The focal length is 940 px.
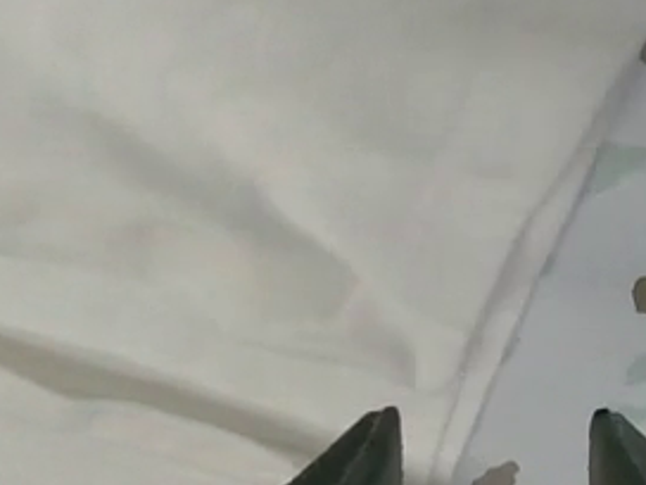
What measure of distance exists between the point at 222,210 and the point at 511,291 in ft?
0.218

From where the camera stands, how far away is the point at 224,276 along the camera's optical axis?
0.724 ft

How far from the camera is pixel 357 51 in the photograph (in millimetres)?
181

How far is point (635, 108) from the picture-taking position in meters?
0.179

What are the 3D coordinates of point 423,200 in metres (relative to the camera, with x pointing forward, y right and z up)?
(0.200, 0.022, 0.009)

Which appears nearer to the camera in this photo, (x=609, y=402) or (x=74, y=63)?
(x=74, y=63)

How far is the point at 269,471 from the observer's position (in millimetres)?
263

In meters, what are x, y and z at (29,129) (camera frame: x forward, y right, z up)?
(0.203, -0.057, 0.022)

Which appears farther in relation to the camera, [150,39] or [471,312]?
[471,312]

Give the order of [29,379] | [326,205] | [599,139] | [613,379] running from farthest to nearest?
[29,379] → [613,379] → [326,205] → [599,139]

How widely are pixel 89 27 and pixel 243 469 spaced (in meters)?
0.130

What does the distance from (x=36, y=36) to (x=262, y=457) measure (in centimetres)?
12.4

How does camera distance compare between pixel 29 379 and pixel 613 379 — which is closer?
pixel 613 379

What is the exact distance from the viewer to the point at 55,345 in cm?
24.2

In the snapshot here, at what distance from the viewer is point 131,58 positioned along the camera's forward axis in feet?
0.621

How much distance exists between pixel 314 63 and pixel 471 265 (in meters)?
0.057

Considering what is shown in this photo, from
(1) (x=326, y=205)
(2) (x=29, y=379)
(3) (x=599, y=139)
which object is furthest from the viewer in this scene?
(2) (x=29, y=379)

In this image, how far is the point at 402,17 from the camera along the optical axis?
0.576 feet

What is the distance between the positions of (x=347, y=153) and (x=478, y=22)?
3.9 cm

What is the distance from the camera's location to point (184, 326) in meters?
0.232

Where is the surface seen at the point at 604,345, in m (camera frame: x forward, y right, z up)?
(0.219, 0.068, -0.025)

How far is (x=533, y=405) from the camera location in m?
0.235

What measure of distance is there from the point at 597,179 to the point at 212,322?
9.7 cm
